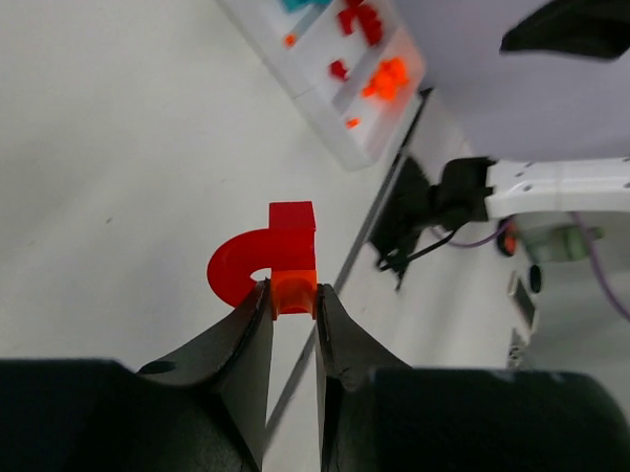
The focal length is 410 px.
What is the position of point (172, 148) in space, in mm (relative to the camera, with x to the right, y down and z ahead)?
(-137, -84, 393)

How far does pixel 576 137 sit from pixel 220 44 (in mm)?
652

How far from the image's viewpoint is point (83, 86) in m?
0.342

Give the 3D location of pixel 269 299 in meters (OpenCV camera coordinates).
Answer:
(-0.014, 0.021, 0.131)

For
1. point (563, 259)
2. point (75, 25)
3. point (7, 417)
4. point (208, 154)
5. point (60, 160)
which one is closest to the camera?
point (7, 417)

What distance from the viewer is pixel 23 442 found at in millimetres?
30

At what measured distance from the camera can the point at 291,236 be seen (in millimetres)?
142

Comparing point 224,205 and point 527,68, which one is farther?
point 527,68

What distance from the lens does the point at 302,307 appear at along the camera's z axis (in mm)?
144

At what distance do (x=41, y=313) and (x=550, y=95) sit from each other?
0.794m

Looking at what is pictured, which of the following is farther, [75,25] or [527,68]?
[527,68]

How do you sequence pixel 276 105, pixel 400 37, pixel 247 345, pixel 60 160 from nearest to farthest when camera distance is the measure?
pixel 247 345, pixel 60 160, pixel 276 105, pixel 400 37

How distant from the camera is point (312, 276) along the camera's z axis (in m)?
0.143

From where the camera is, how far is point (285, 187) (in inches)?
19.25

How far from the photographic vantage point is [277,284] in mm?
139

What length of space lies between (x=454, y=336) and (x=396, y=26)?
1.750 feet

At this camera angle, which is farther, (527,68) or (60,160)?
(527,68)

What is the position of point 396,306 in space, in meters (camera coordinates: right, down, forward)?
(0.124, 0.107, 0.623)

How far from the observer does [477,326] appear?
796 mm

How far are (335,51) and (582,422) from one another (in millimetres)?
619

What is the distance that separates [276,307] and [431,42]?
0.719 m

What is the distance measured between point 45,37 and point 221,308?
276 millimetres

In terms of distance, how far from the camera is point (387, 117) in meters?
0.637
